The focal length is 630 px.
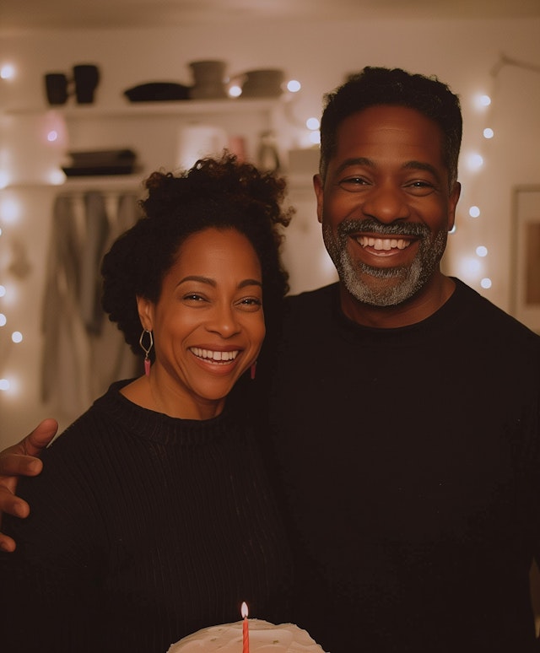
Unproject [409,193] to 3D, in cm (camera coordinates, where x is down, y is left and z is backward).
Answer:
(-32, -34, -153)

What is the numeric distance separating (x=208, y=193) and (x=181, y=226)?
126mm

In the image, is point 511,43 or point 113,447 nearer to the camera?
point 113,447

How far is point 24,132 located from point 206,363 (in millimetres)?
3217

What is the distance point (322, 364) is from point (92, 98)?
111 inches

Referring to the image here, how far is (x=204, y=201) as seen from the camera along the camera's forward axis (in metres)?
1.53

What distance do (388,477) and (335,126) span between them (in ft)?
2.98

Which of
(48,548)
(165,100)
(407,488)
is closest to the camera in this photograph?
(48,548)

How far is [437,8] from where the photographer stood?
3.53 m

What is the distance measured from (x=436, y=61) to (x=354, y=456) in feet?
9.87

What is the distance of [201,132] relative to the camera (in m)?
3.52

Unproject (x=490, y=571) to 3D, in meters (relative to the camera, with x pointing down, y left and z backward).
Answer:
(0.60, -0.54, -1.53)

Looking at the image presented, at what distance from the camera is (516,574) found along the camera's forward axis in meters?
1.55

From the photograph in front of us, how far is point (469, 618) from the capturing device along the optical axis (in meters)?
1.49

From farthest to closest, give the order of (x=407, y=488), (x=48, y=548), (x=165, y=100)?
(x=165, y=100), (x=407, y=488), (x=48, y=548)

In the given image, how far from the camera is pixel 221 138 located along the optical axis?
352cm

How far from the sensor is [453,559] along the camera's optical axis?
4.92 feet

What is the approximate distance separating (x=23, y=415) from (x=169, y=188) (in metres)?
2.95

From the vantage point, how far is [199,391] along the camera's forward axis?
56.8 inches

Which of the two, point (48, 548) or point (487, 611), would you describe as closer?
point (48, 548)

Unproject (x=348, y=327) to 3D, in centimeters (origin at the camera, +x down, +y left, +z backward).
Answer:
(0, -21, -166)

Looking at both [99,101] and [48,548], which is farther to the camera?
[99,101]

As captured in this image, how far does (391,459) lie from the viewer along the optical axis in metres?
1.51
